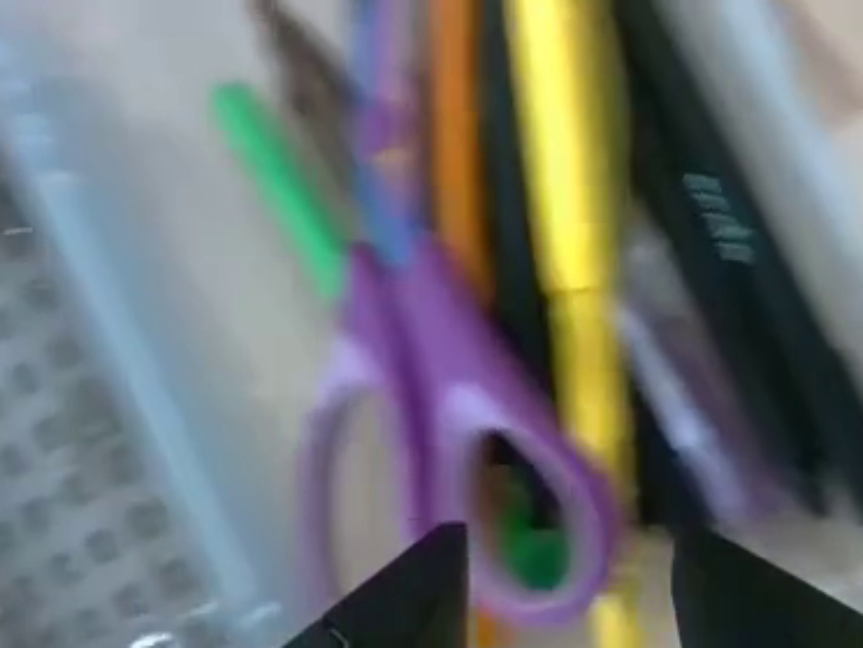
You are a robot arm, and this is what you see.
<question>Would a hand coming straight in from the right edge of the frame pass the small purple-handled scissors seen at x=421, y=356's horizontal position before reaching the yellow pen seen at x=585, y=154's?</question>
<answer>no</answer>
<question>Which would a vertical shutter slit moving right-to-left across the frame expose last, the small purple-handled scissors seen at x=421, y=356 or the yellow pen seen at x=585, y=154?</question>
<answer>the small purple-handled scissors</answer>
